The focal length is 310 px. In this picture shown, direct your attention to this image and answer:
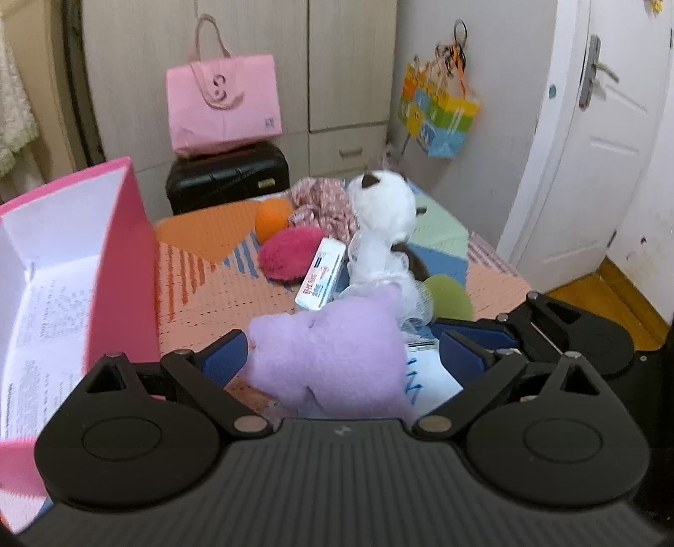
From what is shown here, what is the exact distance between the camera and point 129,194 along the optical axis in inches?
9.13

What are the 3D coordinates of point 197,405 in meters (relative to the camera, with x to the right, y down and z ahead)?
(-0.036, 0.036, 0.066)

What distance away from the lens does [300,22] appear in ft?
2.505

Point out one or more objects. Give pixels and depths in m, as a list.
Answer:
- purple plush [333, 362]: 0.169 m
- bed [202, 294]: 0.269 m

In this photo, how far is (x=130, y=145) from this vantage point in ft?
2.453

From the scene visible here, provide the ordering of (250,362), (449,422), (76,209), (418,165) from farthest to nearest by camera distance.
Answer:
(418,165) > (76,209) > (250,362) > (449,422)

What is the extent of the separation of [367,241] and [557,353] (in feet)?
0.540

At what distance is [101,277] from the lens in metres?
0.136

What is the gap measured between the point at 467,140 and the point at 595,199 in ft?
1.906

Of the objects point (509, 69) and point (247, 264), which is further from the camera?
point (509, 69)

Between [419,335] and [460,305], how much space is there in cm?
4.1

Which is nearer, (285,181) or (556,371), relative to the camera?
(556,371)

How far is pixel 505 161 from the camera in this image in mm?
707

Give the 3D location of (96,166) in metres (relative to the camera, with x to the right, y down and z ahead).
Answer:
(-0.250, -0.095, 0.239)

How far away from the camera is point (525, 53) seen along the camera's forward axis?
1.721 ft

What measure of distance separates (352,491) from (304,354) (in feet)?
0.442

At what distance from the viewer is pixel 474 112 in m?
0.725

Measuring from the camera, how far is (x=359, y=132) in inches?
44.39
